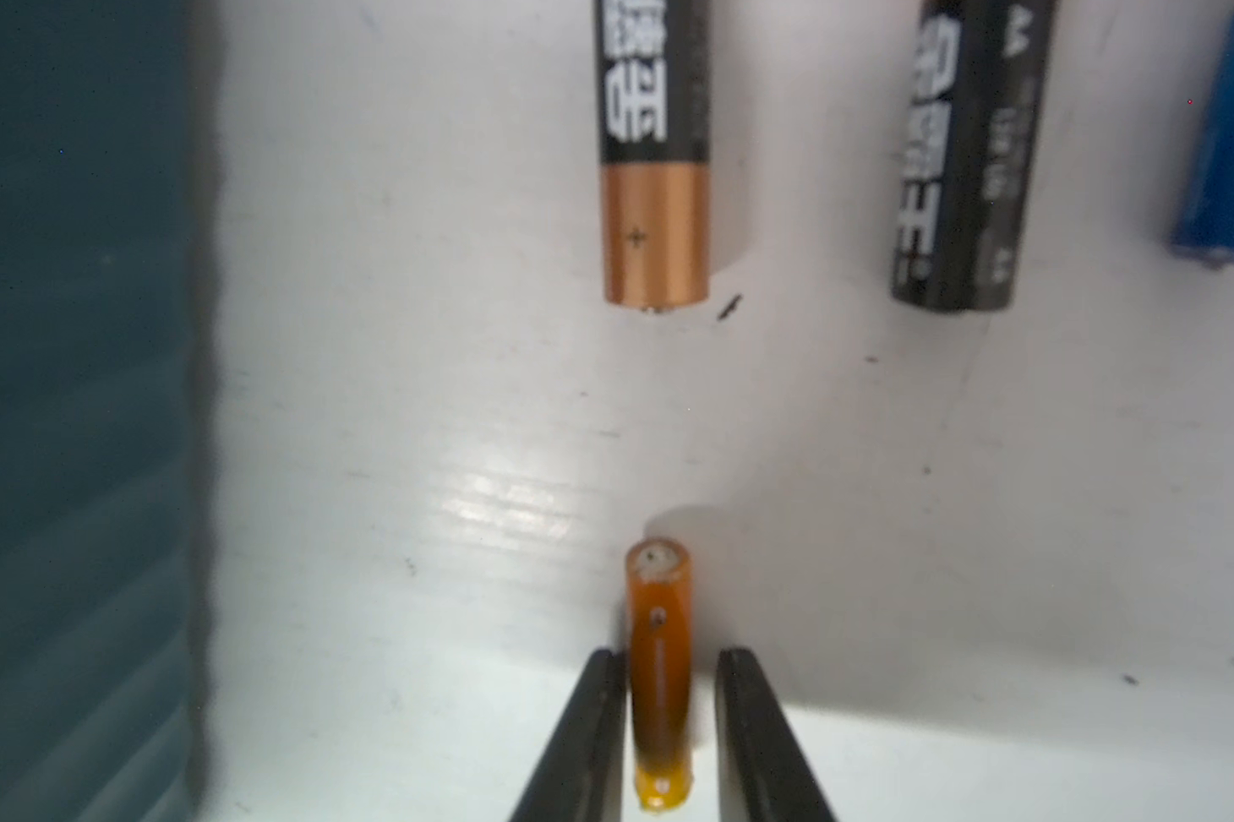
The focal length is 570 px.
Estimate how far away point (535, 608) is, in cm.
9.8
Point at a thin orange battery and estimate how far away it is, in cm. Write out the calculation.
Position in the image: (658, 563)
Opposite edges: (657, 538), (666, 809)
Size in the image = √((666 - 657)² + (809 - 538)²) = 271 px
True size ≈ 4.5 cm
Depth = focal length · true size / size in the image = 570 · 4.5 / 271 = 9.5 cm
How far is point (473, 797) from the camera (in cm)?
11.2
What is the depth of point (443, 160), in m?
0.08
